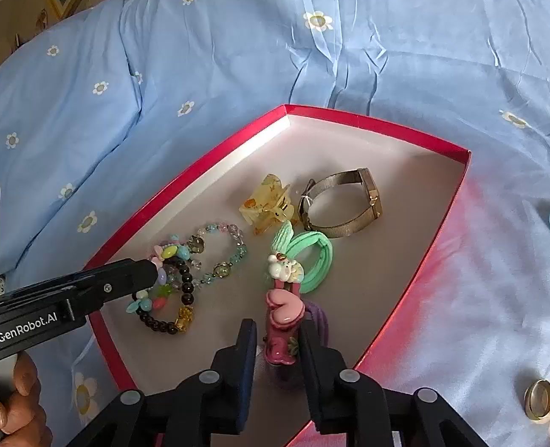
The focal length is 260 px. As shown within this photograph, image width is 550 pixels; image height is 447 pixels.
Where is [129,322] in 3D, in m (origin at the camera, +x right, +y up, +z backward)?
(-0.110, -0.071, -0.164)

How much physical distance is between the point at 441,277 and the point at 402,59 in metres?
0.345

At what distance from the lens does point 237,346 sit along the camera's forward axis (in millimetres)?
92

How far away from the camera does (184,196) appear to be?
24.1 cm

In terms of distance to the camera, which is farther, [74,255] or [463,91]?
[74,255]

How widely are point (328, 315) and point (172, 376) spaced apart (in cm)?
10.1

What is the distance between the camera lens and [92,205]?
1.285ft

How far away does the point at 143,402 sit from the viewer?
5.7cm

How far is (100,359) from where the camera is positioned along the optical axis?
0.150 metres

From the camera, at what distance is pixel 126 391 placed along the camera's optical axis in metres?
0.059

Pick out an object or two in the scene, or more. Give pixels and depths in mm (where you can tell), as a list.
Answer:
- gold ring (539,399)
- metal watch (342,208): 188 mm
- clear bead bracelet (224,247)
- colourful bead bracelet (169,295)
- green hair tie (309,258)
- red-rimmed box (373,125): 227 mm

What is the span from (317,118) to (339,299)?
8.12 inches

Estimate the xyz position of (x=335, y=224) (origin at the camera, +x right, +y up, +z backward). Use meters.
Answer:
(0.042, -0.001, -0.177)

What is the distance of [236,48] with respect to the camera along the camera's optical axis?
424 millimetres

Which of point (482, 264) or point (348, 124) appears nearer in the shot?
point (482, 264)

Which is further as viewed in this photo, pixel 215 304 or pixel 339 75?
pixel 339 75

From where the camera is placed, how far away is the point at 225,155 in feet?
0.850

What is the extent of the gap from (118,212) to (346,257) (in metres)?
0.320
